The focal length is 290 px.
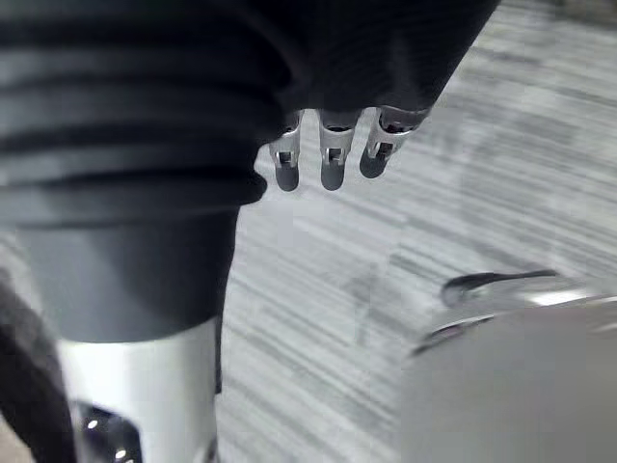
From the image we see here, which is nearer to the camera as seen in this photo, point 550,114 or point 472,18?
point 472,18

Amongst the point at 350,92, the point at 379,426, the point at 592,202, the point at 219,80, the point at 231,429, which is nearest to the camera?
the point at 219,80

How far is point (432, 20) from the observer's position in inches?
2.42

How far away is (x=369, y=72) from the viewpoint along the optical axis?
75 millimetres

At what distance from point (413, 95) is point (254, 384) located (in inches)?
32.03

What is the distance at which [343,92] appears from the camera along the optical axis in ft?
0.27

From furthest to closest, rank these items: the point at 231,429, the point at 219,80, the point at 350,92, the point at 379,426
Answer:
the point at 231,429, the point at 379,426, the point at 350,92, the point at 219,80

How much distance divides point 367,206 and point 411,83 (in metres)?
0.53

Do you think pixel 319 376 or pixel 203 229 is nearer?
pixel 203 229

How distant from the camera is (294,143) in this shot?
15.9cm

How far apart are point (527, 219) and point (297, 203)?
438mm

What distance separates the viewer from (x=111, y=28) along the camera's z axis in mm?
38

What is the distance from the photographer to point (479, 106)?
0.50 m

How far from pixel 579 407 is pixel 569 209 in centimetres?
39.9

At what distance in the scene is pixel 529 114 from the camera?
1.525 feet

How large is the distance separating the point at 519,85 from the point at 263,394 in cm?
84.0

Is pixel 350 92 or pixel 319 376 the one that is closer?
pixel 350 92

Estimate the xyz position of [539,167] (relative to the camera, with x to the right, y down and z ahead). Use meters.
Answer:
(0.381, -0.120, 0.460)

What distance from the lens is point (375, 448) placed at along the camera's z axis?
1.976ft

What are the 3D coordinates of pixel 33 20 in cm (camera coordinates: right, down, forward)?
(-3.5, -2.9, 3.7)

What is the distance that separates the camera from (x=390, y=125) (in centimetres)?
12.3

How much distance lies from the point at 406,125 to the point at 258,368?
756 mm

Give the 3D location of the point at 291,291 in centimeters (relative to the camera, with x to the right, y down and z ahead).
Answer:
(-2.1, 11.8, 70.1)
